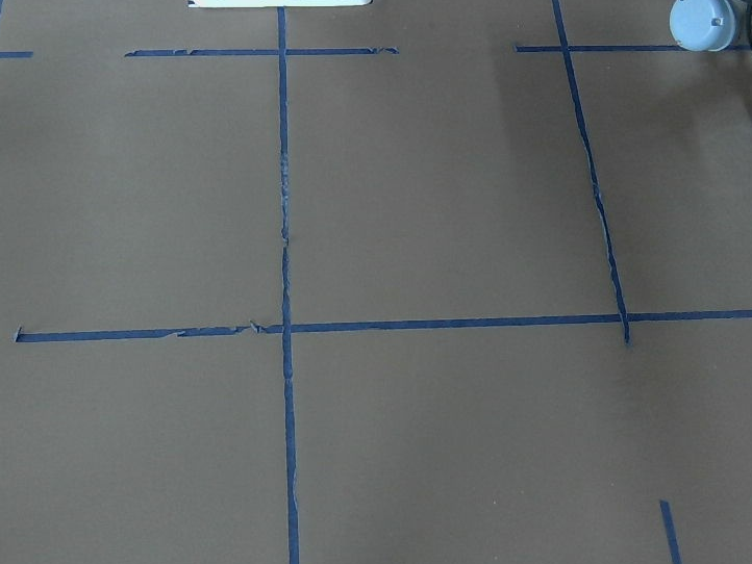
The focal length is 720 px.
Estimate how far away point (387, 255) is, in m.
0.877
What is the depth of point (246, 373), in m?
0.813
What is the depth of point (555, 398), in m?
0.814
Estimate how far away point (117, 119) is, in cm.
94.2
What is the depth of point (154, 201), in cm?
89.0
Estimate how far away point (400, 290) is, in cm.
85.8
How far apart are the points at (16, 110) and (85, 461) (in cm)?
46.1
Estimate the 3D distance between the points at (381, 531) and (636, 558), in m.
0.264
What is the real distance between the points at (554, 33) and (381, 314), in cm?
49.6
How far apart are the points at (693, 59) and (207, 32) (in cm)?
68.3
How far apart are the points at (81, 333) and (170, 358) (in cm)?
10.5
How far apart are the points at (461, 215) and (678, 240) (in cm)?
27.2
